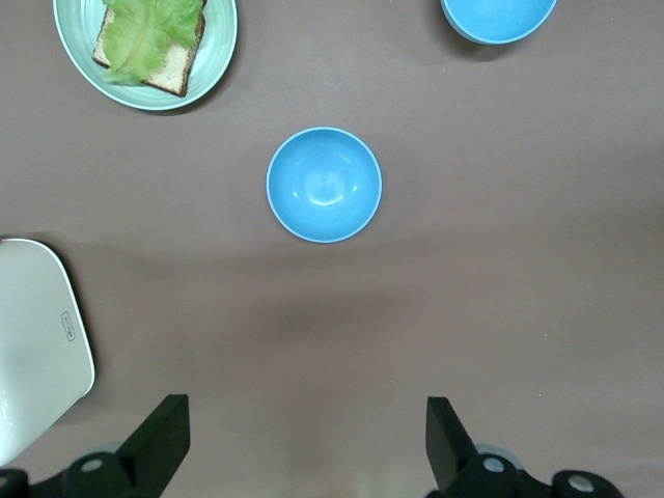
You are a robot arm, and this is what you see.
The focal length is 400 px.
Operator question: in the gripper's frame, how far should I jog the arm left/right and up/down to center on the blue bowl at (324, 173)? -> Go 0.004 m to the left and 0.131 m up.
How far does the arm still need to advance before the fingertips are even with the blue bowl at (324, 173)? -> 0.349 m more.
